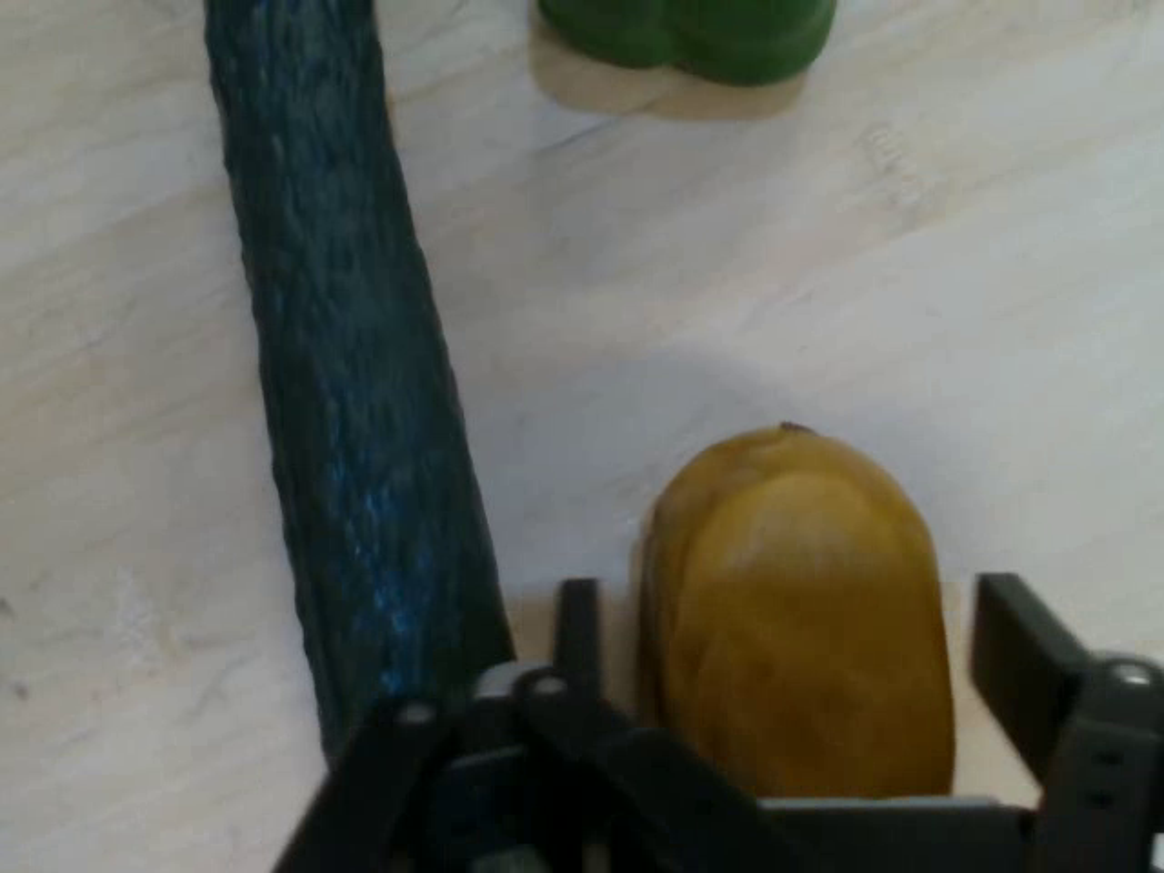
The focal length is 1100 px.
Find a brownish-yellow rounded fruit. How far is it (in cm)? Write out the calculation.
Pixel: (797, 664)
Opposite edges: (644, 622), (940, 605)
Span in the image = √((940 − 644)² + (622 − 605)²) = 296 px
Actual span ≈ 4.9 cm
Distance = focal length × actual span / span in the image = 1100 × 4.9 / 296 = 18.2 cm
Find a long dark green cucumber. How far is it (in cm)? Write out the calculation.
Pixel: (397, 599)
Opposite edges: (262, 380), (445, 345)
Span in the image = √((445 − 262)² + (380 − 345)²) = 186 px
Actual span ≈ 3.5 cm
Distance = focal length × actual span / span in the image = 1100 × 3.5 / 186 = 20.7 cm
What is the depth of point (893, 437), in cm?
23.7
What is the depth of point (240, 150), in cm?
21.7
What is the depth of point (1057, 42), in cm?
24.5
